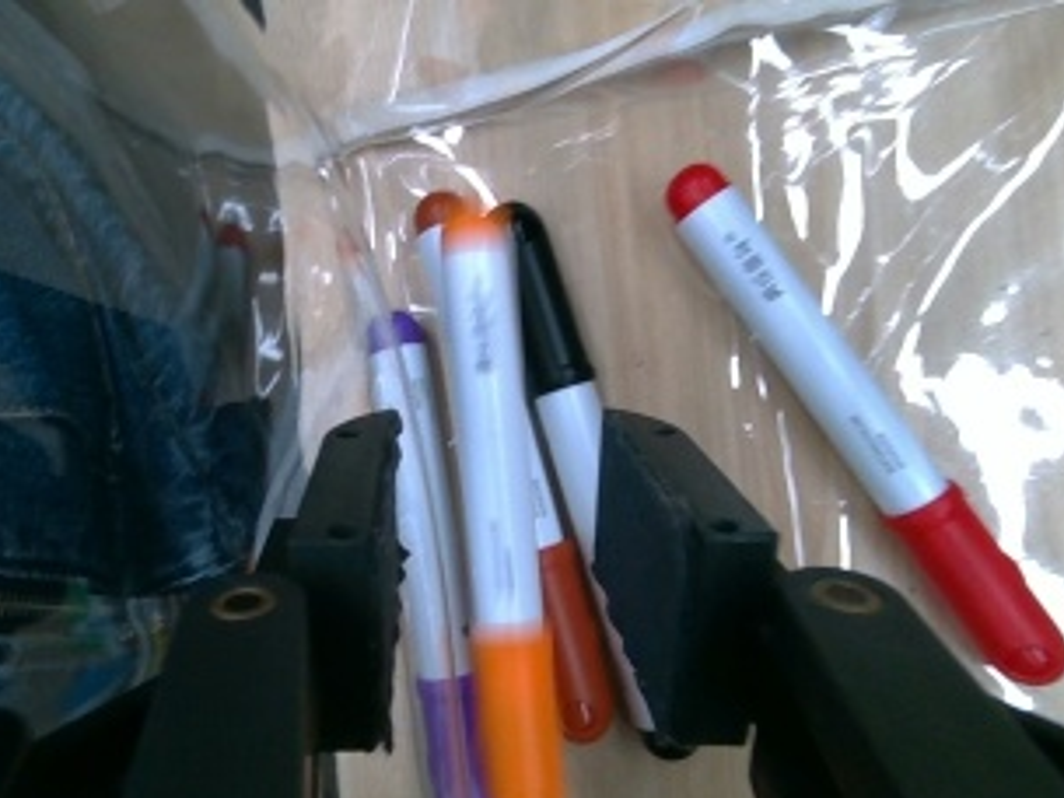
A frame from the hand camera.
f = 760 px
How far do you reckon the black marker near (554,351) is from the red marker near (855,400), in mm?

About 66mm.

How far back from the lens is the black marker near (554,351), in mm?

About 175mm.

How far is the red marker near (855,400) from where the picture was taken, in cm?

About 16.6cm.

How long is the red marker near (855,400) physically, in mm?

About 135mm.

